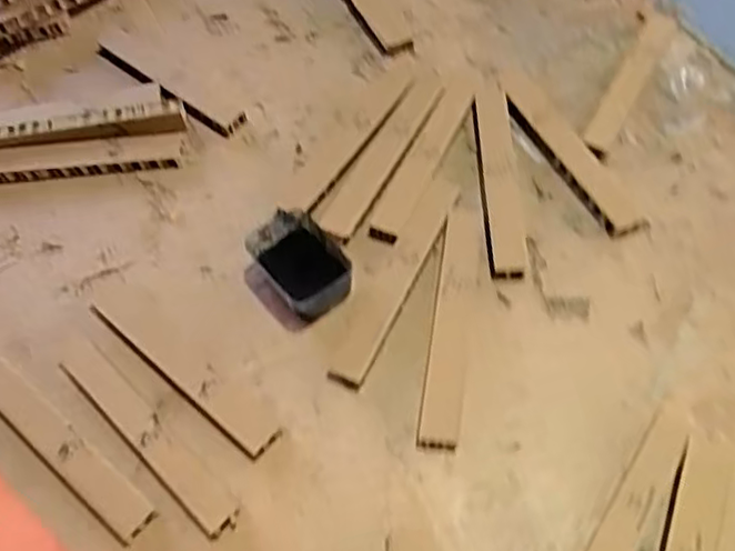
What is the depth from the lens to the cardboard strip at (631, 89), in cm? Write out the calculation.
Edges: (666, 15), (592, 147)
True span across the line of sight ≈ 14.7 cm
Apparent span = √((666 - 592)² + (147 - 15)²) = 151 px
Focal length ≈ 700 px
Depth = focal length · true span / apparent span = 700 · 14.7 / 151 = 68.1 cm
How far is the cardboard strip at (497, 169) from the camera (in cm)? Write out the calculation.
Edges: (486, 84), (512, 277)
True span across the line of sight ≈ 17.4 cm
Apparent span = √((512 - 486)² + (277 - 84)²) = 195 px
Depth = focal length · true span / apparent span = 700 · 17.4 / 195 = 62.5 cm
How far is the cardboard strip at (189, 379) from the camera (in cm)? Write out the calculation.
Edges: (104, 286), (271, 442)
True span across the line of sight ≈ 17.6 cm
Apparent span = √((271 - 104)² + (442 - 286)²) = 229 px
Depth = focal length · true span / apparent span = 700 · 17.6 / 229 = 53.8 cm
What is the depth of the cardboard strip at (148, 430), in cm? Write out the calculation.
Edges: (69, 343), (229, 525)
True span across the line of sight ≈ 17.7 cm
Apparent span = √((229 - 69)² + (525 - 343)²) = 242 px
Depth = focal length · true span / apparent span = 700 · 17.7 / 242 = 51.2 cm
